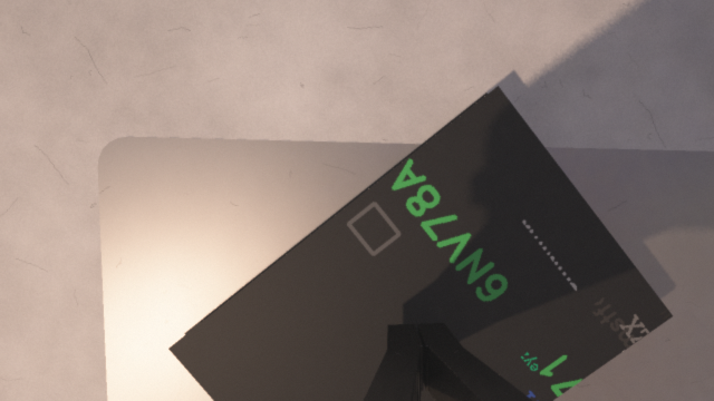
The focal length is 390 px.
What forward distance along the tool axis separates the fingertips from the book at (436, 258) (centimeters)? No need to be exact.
1 centimeter in the pointing direction.
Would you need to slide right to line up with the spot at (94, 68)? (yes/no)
no
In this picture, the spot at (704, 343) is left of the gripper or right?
Hmm, right.
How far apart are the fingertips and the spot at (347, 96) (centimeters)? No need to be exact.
Roughly 11 centimeters.
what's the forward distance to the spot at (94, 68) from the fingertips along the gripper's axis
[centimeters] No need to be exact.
3 centimeters more.
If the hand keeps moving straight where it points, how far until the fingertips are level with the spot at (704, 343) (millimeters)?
21 millimeters or so.
